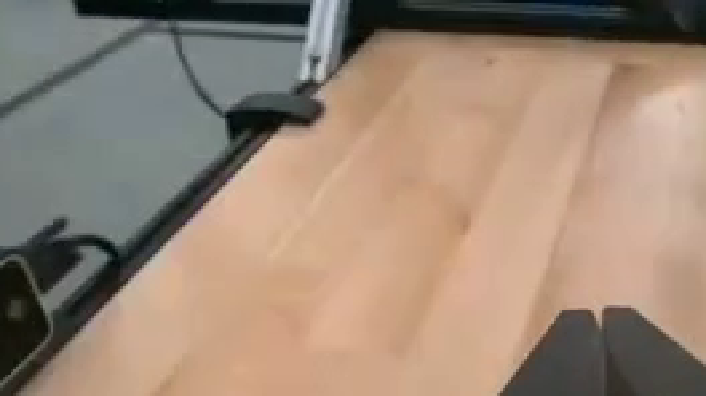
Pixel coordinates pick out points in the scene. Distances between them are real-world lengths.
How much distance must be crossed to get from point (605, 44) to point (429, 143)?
0.644ft

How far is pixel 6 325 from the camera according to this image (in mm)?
373

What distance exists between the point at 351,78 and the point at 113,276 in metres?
0.250

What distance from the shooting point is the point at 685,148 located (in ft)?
1.586

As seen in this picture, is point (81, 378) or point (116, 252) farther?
point (116, 252)

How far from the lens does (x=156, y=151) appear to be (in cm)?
245.6

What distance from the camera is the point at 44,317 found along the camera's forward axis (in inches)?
15.35

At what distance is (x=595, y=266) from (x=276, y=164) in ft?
0.691

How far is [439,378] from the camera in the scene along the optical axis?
1.150ft

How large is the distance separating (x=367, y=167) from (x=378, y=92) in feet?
0.349

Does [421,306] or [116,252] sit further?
[116,252]

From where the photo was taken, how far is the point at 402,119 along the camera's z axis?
564 mm

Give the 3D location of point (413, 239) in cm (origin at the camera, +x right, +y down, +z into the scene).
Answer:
(3.2, 2.1, 44.1)

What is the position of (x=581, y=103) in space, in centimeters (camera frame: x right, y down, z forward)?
(15.1, -6.2, 55.3)

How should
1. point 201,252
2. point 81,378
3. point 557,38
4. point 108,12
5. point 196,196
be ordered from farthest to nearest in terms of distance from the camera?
point 108,12
point 557,38
point 196,196
point 201,252
point 81,378

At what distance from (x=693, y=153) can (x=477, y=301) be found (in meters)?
0.182

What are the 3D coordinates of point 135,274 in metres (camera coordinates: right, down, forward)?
(-0.102, 0.037, 0.446)

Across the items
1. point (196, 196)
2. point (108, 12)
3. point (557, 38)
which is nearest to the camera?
point (196, 196)

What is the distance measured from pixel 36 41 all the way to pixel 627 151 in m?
3.192

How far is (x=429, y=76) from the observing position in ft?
2.038

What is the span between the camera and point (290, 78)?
0.713 m

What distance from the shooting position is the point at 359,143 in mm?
541

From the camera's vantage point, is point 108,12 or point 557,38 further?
point 108,12
